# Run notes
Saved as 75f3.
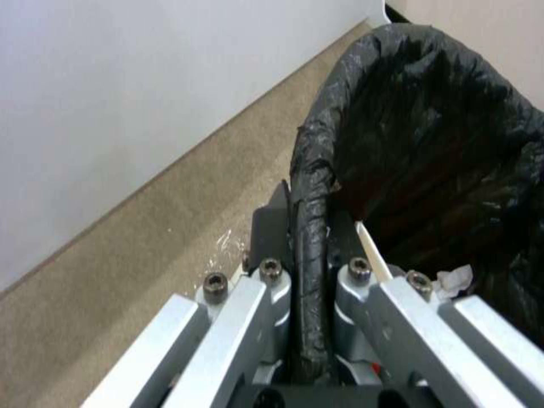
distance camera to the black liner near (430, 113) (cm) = 17.2
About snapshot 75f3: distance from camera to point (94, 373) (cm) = 42.7
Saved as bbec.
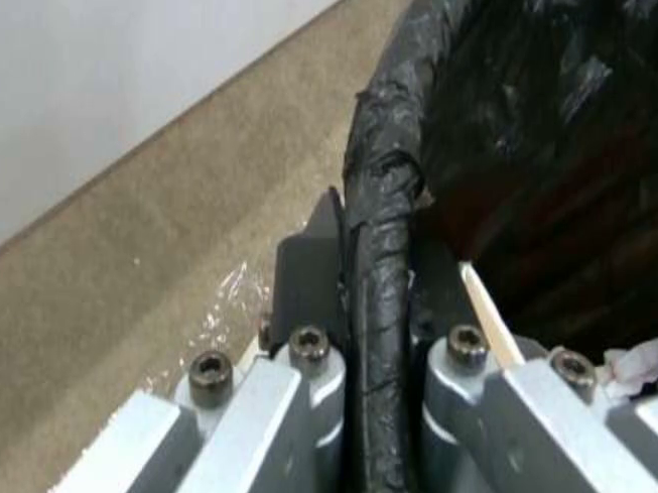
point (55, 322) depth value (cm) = 49.8
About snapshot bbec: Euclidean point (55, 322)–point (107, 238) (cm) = 9.0
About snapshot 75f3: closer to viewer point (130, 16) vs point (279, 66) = point (130, 16)
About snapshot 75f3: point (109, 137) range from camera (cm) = 44.5
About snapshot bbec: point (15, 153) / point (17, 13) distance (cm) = 11.8
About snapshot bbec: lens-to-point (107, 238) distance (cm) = 55.1
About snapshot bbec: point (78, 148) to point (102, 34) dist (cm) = 11.0
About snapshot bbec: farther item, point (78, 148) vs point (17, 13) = point (78, 148)
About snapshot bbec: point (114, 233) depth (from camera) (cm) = 55.5
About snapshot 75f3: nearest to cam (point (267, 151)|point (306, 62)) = point (267, 151)
